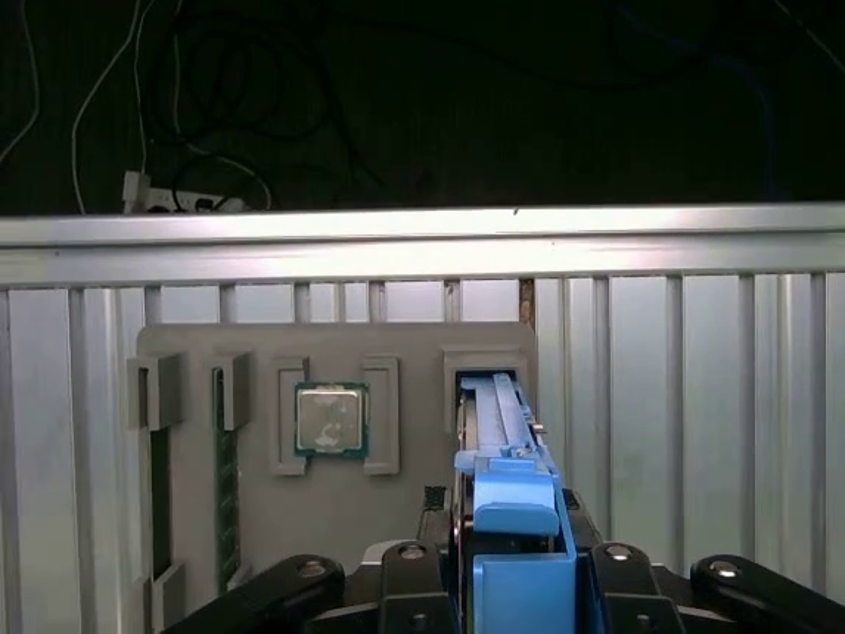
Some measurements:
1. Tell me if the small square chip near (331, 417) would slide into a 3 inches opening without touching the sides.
Yes
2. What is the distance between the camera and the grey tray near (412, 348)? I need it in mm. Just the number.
305
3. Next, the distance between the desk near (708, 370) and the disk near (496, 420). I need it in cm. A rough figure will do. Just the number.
18
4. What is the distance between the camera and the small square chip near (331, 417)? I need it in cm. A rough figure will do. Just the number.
29
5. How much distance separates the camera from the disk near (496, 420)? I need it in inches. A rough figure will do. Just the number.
8
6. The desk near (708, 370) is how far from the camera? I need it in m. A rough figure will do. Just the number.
0.32
